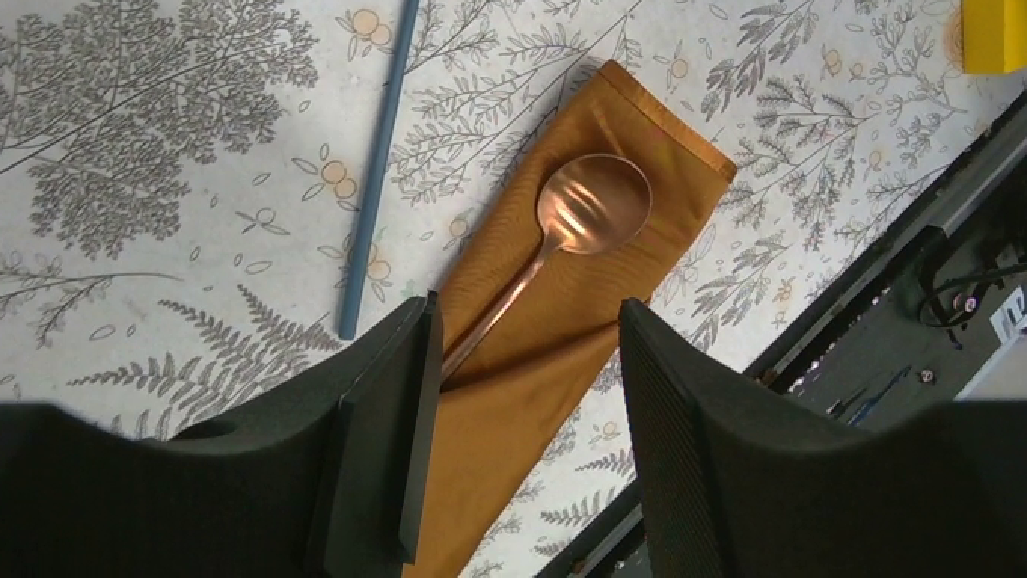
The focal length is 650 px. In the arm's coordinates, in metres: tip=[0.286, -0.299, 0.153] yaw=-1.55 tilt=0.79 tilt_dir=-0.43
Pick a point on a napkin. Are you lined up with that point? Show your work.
Napkin: at (516, 388)
Spot straight below the gripper: (397, 211)
Gap right in the image: about 0.044 m
Gap up in the image: about -0.079 m
Image right, in the arm's axes = (cos(yaw), sin(yaw)) = (cos(-1.55), sin(-1.55)) = (0.021, -1.000)
Image up, in the arm's axes = (-sin(yaw), cos(yaw)) = (1.000, 0.021)
Move = gap right * image right + gap up * image up = 0.044 * (0.021, -1.000) + (-0.079) * (1.000, 0.021) = (-0.078, -0.046) m
Target = tip + move = (0.286, -0.299) + (-0.078, -0.046) = (0.208, -0.345) m
Distance to move = sqrt((-0.078)^2 + (-0.046)^2) = 0.091 m
Lined up (within 0.02 m)? 0.091 >= 0.02, so no
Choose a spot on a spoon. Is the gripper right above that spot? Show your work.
Spoon: at (596, 193)
Spot straight below the gripper: (397, 211)
Gap right in the image: about 0.082 m
Gap up in the image: about 0.006 m
Image right, in the arm's axes = (cos(yaw), sin(yaw)) = (cos(-1.55), sin(-1.55)) = (0.021, -1.000)
Image up, in the arm's axes = (-sin(yaw), cos(yaw)) = (1.000, 0.021)
Move = gap right * image right + gap up * image up = 0.082 * (0.021, -1.000) + 0.006 * (1.000, 0.021) = (0.008, -0.082) m
Target = tip + move = (0.286, -0.299) + (0.008, -0.082) = (0.294, -0.381) m
Distance to move = sqrt(0.008^2 + (-0.082)^2) = 0.082 m
Lined up (within 0.02 m)? 0.082 >= 0.02, so no
